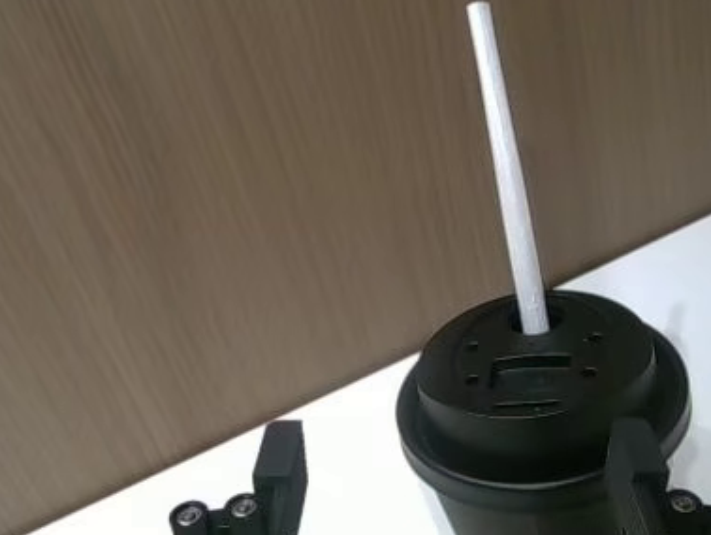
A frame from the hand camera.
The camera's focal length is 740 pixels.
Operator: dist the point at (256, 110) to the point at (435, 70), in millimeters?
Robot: 92 millimeters
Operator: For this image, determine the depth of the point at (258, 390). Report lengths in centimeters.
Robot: 39.9 centimeters
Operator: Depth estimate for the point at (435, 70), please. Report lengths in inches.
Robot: 14.6 inches
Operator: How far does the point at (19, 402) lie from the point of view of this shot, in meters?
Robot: 0.355 meters
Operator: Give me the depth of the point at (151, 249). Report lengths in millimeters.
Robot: 353 millimeters
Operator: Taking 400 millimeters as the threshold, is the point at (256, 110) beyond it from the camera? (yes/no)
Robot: no
